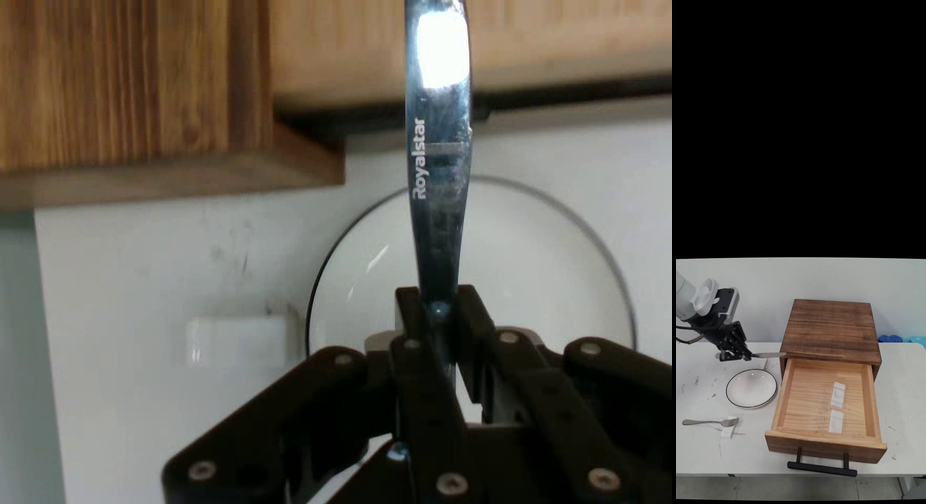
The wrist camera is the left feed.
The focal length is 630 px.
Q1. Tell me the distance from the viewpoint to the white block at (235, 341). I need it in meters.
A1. 0.417

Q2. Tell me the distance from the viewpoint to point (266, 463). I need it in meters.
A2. 0.107

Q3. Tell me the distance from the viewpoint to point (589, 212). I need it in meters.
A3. 0.373

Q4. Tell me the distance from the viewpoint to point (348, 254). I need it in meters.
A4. 0.383

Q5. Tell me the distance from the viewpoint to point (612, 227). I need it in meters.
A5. 0.369

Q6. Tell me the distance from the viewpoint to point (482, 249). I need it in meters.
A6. 0.380

